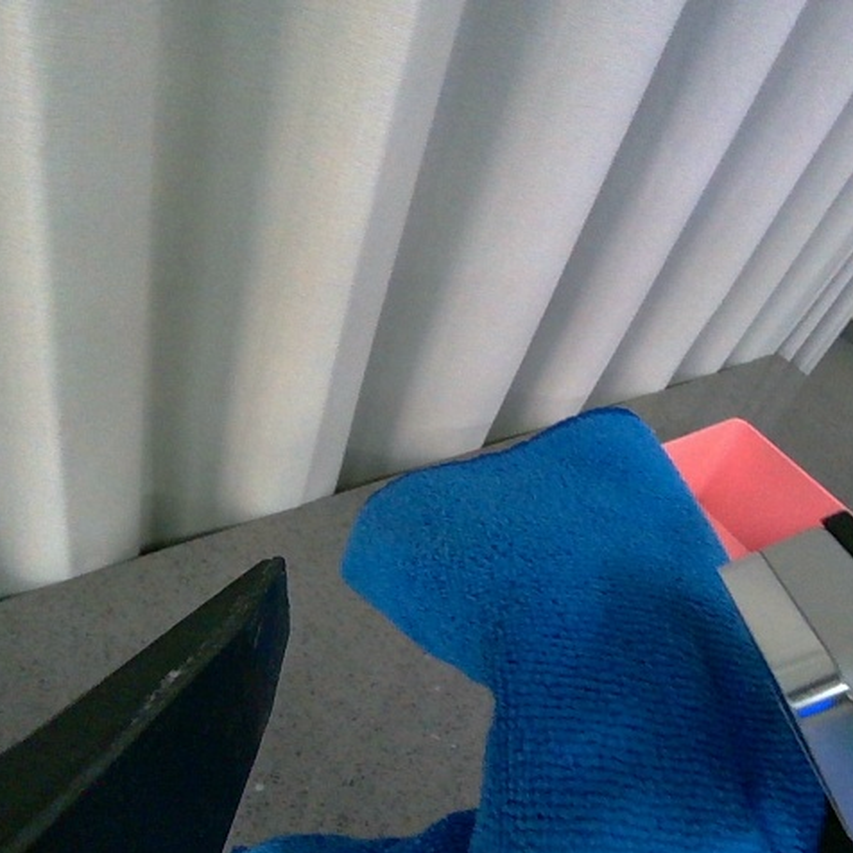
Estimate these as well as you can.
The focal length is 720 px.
- How much approach distance remains between the fingertips and the towel located at [551, 563]? Roughly is fine.
- The towel located at [551, 563] is 4 cm ahead.
- pointing line of jaws within 2 cm of the towel located at [551, 563]
True or false?
- false
